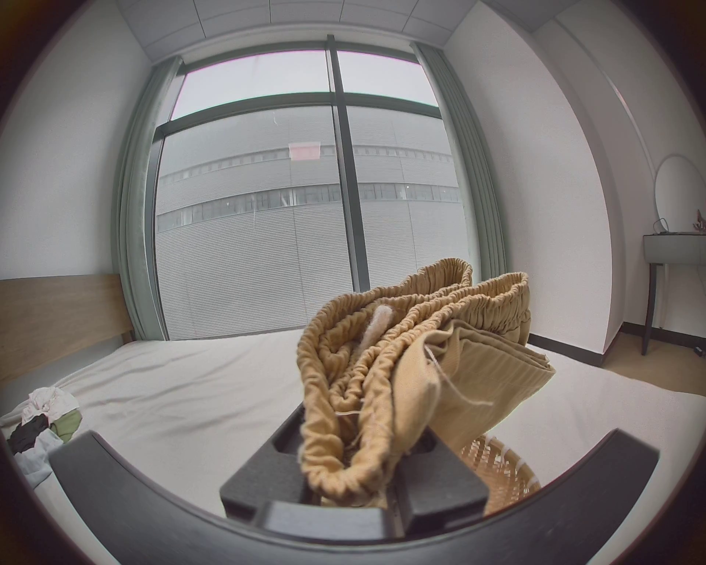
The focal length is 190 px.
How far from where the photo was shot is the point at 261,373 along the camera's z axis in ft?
1.851

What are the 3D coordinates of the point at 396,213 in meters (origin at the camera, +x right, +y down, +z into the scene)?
(0.281, -0.433, 1.125)

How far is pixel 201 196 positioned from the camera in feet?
3.163

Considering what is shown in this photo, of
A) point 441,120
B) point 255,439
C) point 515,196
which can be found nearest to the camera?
point 255,439

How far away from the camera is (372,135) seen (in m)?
1.098

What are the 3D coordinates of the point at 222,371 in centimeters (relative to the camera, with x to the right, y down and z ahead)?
(-46.6, 32.1, 56.7)

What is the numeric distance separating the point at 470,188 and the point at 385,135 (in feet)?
2.253

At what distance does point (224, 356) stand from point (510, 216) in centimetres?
185.6

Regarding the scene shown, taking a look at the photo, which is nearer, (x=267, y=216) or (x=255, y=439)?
(x=255, y=439)

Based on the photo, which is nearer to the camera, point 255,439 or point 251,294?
point 255,439

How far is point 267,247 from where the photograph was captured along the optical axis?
42.34 inches

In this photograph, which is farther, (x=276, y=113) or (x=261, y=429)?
(x=276, y=113)

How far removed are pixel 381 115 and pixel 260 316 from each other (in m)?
1.625

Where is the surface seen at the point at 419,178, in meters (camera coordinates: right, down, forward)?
(0.464, -0.710, 1.150)

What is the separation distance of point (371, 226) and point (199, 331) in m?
1.276

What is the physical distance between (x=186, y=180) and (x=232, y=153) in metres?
0.368

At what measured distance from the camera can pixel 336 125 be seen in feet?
3.401

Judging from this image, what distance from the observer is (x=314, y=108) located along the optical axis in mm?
1051

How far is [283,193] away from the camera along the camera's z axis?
3.512 feet

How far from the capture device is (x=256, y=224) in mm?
1053

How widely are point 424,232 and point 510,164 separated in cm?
81.9

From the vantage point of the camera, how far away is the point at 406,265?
1137 millimetres

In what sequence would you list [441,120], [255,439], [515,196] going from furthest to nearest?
1. [441,120]
2. [515,196]
3. [255,439]
